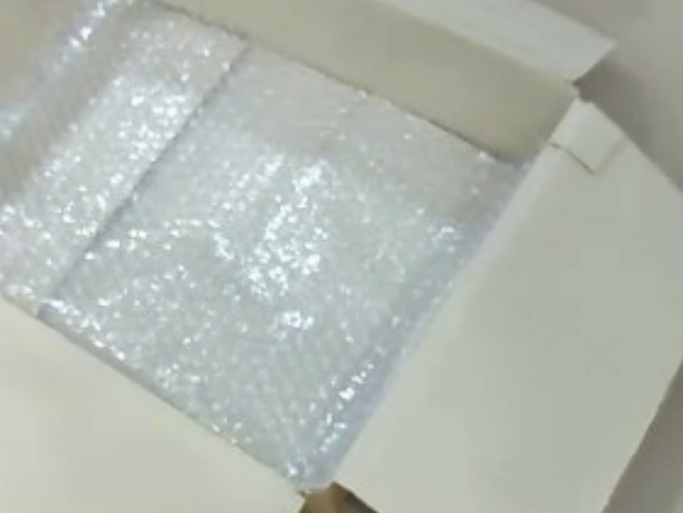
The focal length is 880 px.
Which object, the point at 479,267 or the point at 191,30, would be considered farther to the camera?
the point at 191,30

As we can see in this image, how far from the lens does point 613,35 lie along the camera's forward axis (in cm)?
60.1

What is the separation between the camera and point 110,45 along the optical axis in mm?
601

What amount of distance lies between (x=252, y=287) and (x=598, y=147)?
21.3 centimetres

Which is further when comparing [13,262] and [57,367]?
[13,262]

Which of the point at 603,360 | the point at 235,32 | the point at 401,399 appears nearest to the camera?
the point at 401,399

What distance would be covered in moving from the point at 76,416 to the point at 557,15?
15.66 inches

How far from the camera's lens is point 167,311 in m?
0.515

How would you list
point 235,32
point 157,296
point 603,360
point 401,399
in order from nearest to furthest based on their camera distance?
point 401,399, point 603,360, point 157,296, point 235,32

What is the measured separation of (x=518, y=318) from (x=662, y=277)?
95 mm

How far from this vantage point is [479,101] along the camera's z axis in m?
0.521

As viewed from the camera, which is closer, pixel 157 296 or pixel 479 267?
pixel 479 267

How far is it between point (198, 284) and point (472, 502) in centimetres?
21.9

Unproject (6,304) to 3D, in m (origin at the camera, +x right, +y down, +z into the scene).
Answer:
(-0.168, 0.021, 0.423)

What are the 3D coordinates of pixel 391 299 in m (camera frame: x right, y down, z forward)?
(0.029, 0.024, 0.512)

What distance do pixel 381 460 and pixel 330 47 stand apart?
0.945 feet

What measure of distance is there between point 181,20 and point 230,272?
20.1 centimetres

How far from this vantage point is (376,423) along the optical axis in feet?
1.249

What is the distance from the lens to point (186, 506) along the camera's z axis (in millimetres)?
387

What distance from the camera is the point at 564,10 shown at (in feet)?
2.009

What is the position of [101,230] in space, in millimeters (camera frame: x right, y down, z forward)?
(-150, -18, 540)

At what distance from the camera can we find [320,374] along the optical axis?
494mm

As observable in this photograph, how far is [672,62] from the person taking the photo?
0.590 m
